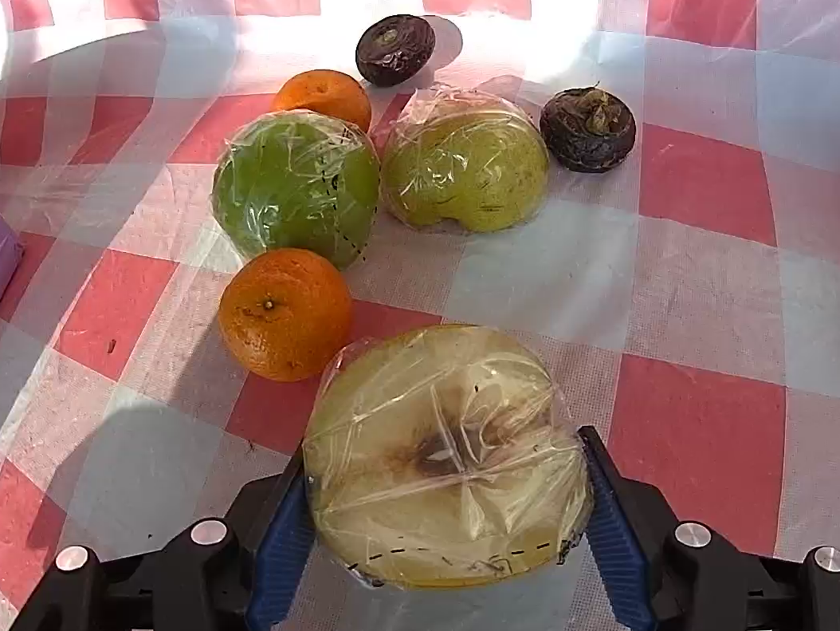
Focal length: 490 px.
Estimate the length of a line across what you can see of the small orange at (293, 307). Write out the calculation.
True span ~ 3.7 cm
Edge pixels: (239, 362), (334, 267)
Span in the image = sqrt((334 - 239)**2 + (362 - 267)**2) = 134 px
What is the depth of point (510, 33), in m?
0.21
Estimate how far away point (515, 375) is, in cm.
10.9
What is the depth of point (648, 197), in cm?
16.8
